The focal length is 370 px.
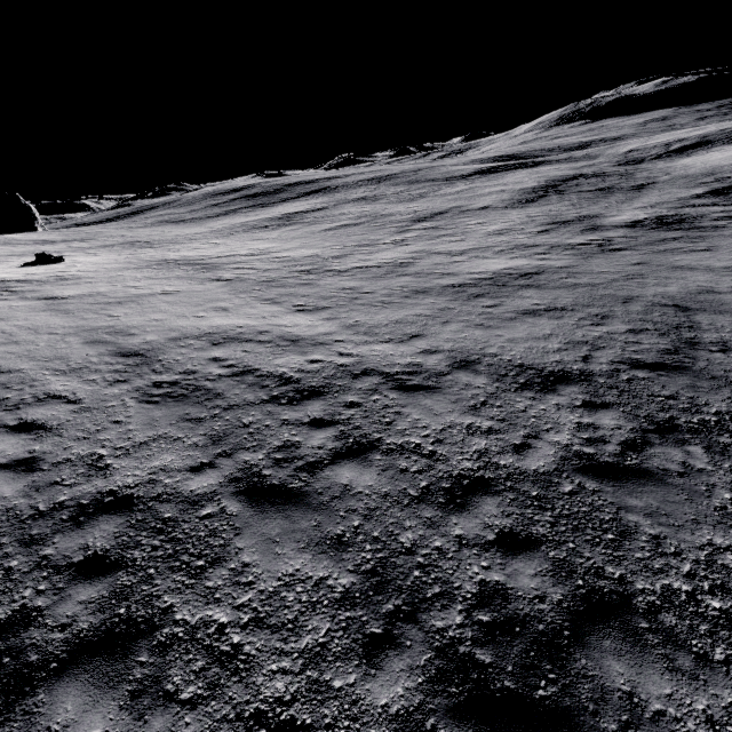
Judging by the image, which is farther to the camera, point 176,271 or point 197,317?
point 176,271

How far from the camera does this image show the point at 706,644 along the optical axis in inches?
165

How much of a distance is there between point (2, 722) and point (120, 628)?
43.3 inches

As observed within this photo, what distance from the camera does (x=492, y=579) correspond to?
4887 mm

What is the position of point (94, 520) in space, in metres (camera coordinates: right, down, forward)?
(-4.18, 2.39, 5.64)

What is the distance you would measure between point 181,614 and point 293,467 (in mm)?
2619

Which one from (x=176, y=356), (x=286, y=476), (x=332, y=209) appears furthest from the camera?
(x=332, y=209)

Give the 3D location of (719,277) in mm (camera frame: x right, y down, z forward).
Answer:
(12407, -3107, 12828)

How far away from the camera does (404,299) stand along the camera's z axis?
46.1 ft

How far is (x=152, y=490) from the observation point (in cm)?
615

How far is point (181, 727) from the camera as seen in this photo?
3.68 metres

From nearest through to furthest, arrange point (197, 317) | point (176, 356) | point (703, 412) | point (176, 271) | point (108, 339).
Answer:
point (703, 412), point (176, 356), point (108, 339), point (197, 317), point (176, 271)

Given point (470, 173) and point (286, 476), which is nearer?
point (286, 476)

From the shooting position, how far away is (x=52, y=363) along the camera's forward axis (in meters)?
9.66

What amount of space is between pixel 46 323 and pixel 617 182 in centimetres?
4010

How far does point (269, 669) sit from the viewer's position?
161 inches

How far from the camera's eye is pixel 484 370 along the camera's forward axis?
367 inches

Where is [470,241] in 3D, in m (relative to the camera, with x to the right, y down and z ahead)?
(6.05, -7.17, 21.16)

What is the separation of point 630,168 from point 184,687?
50494 millimetres

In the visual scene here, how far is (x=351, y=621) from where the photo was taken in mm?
4520

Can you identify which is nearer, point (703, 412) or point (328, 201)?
point (703, 412)

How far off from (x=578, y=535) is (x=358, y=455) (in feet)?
12.0

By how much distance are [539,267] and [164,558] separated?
16.4 m
